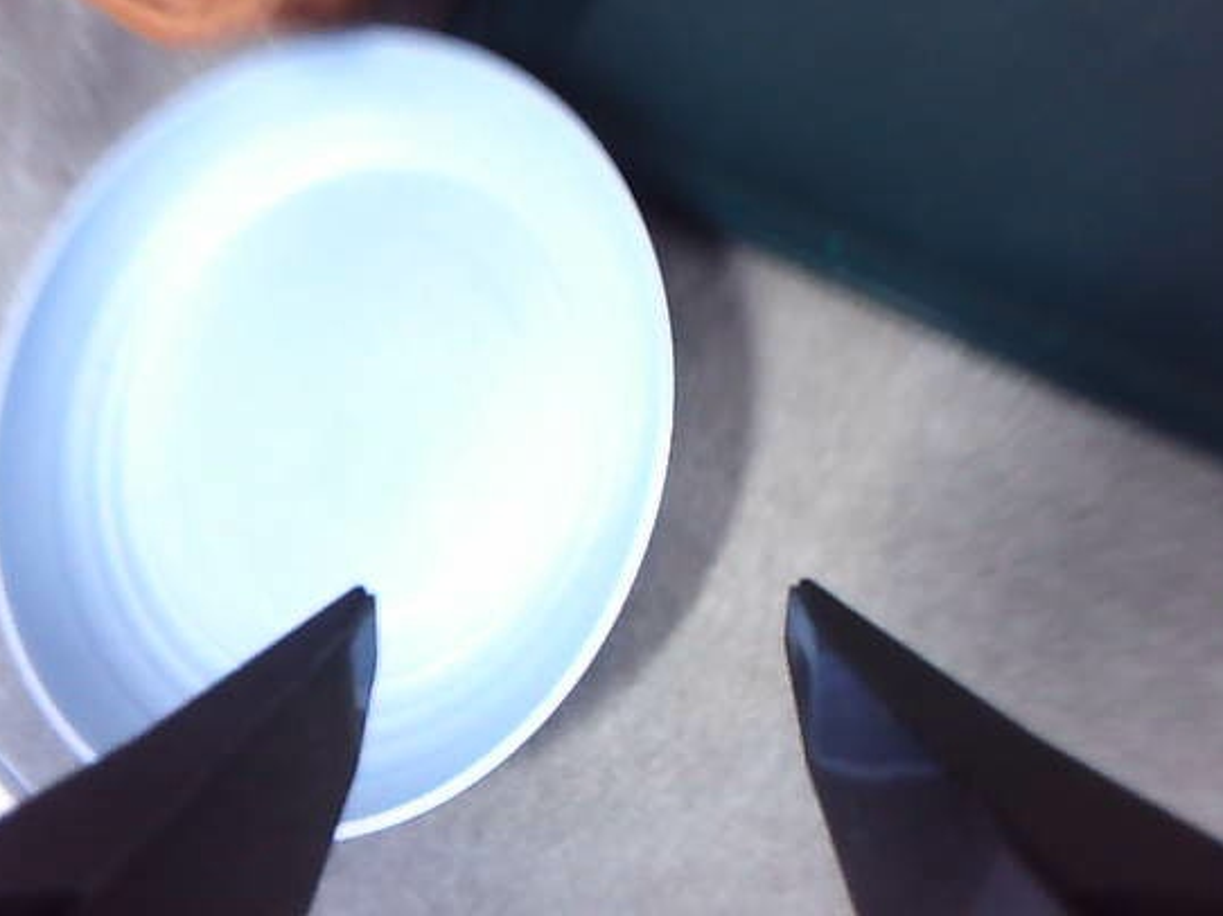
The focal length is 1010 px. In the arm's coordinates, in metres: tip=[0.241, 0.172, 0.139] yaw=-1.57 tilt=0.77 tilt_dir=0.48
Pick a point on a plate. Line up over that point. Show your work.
Plate: at (339, 339)
Spot straight below the gripper: (785, 645)
Error right in the picture ~ -0.117 m
Error up in the picture ~ 0.080 m
Picture right, in the arm's axes = (cos(yaw), sin(yaw)) = (cos(-1.57), sin(-1.57)) = (0.001, -1.000)
Picture up, in the arm's axes = (-sin(yaw), cos(yaw)) = (1.000, 0.001)
Move = error right * picture right + error up * picture up = -0.117 * (0.001, -1.000) + 0.080 * (1.000, 0.001) = (0.080, 0.117) m
Goal = tip + move = (0.241, 0.172) + (0.080, 0.117) = (0.321, 0.289) m
Distance to move = sqrt(0.080**2 + 0.117**2) = 0.142 m
Lined up before moving (within 0.02 m)? 0.142 >= 0.02, so no
